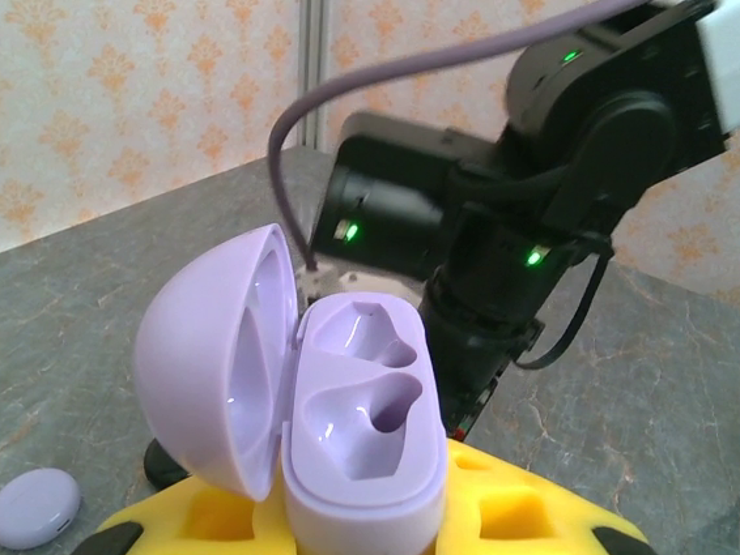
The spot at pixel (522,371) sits 47.8 cm from the camera.
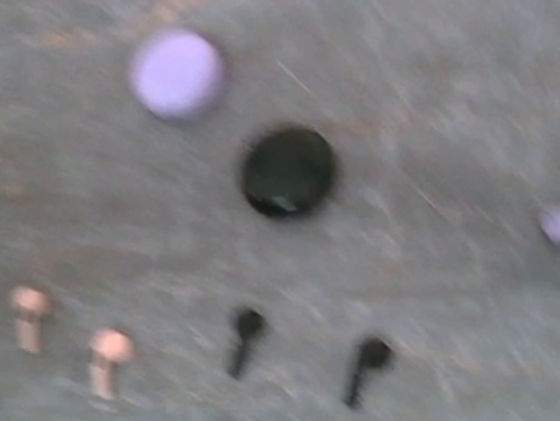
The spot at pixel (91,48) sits 40.3 cm from the camera.
